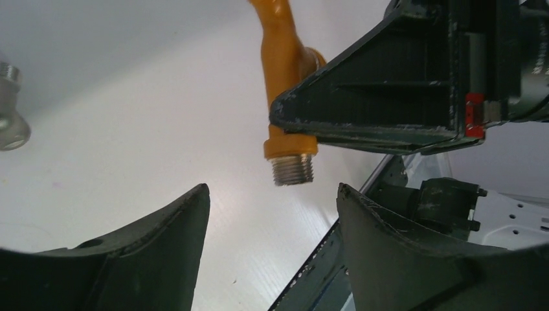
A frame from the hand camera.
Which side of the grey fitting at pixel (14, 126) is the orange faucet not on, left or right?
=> Left
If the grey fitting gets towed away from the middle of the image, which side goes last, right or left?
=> Right
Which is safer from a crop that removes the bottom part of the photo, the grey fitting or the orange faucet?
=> The orange faucet
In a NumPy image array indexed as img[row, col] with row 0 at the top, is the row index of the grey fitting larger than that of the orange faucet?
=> Yes
